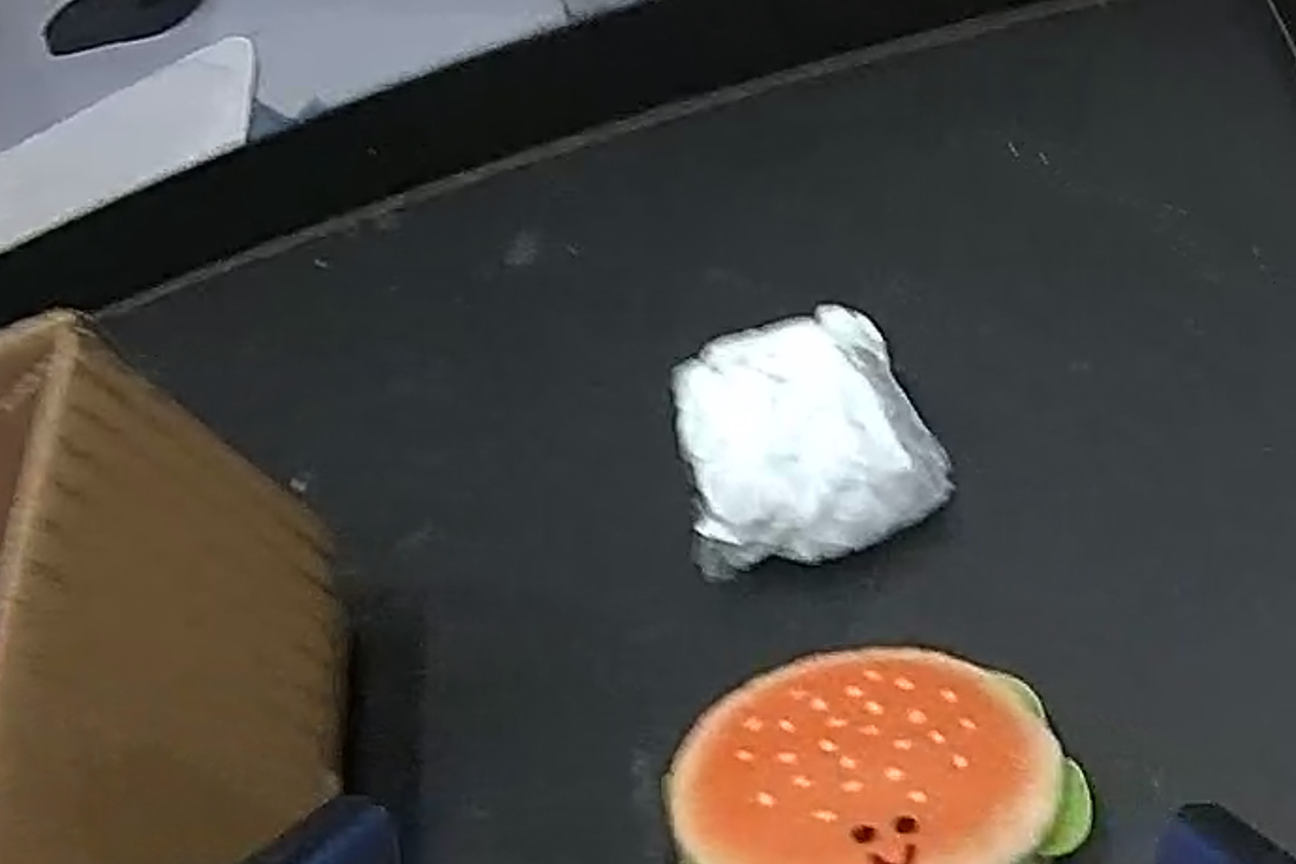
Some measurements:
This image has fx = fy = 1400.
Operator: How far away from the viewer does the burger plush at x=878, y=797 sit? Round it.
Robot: Approx. 20 cm
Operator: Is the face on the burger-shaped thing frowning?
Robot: No, it's smiling.
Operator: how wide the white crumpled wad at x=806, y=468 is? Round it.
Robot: Approx. 4 cm
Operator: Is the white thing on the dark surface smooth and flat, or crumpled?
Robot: Crumpled.
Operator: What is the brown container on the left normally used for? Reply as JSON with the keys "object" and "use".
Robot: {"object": "cardboard box", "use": "storing or carrying things"}
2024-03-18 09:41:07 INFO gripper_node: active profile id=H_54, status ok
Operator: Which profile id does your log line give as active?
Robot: H_54
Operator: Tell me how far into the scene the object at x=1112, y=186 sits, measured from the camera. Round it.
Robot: Approx. 29 cm
